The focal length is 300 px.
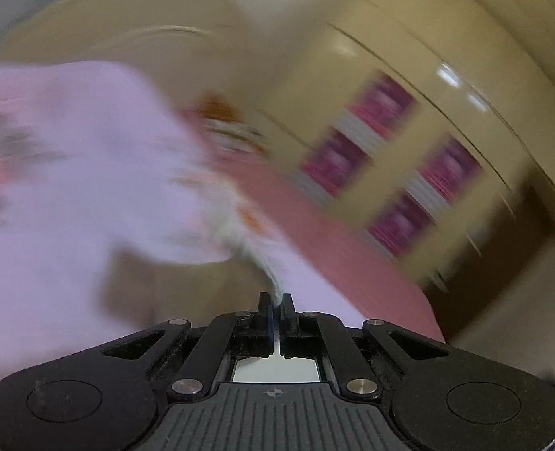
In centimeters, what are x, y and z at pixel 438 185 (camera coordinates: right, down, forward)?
(123.6, -31.2, 204.2)

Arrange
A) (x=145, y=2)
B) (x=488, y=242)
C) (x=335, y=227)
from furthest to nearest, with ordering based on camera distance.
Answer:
(x=488, y=242) → (x=335, y=227) → (x=145, y=2)

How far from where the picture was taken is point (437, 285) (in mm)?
2480

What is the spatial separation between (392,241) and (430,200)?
0.447 metres

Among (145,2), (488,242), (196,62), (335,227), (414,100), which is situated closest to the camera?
(145,2)

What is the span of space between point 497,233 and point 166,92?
2953 millimetres

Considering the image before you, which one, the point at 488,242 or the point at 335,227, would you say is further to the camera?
the point at 488,242

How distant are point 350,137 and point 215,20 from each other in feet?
4.544

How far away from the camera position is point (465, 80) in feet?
5.738

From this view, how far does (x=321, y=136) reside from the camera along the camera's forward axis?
216.6cm

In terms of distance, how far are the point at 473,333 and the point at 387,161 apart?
223.1 cm

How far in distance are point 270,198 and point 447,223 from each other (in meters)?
1.559

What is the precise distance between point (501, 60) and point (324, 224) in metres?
2.020

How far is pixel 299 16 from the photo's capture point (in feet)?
4.959

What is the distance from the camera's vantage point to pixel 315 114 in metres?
2.129

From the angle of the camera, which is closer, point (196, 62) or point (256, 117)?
point (196, 62)

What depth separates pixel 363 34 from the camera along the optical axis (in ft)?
6.123

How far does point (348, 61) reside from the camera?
1.958 metres

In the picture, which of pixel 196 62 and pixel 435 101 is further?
pixel 435 101

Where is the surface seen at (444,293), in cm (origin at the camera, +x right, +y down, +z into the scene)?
(168.9, 67.7, 262.1)

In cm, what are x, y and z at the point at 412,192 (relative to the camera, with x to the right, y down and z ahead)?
(102.7, -25.5, 211.1)

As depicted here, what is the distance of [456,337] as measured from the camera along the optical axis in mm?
2704

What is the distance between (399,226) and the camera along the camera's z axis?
2204 mm
